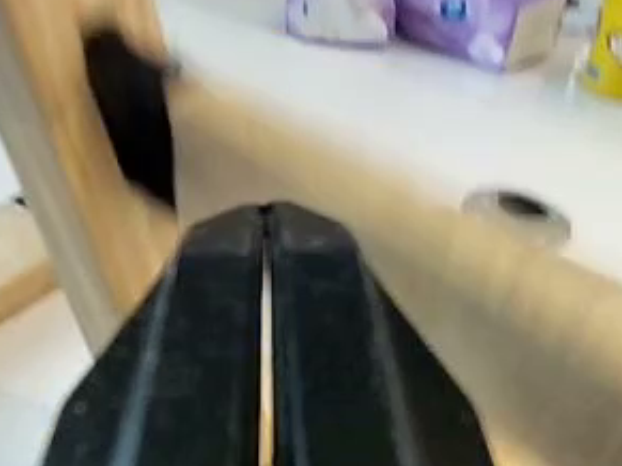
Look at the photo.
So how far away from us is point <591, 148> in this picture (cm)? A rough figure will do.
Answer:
46 centimetres
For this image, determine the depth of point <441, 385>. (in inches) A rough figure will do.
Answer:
3 inches
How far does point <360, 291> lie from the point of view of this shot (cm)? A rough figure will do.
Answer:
7 centimetres
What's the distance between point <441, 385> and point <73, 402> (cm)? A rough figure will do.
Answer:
4 centimetres
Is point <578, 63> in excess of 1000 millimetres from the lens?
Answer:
No
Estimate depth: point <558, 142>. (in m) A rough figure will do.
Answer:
0.47 metres
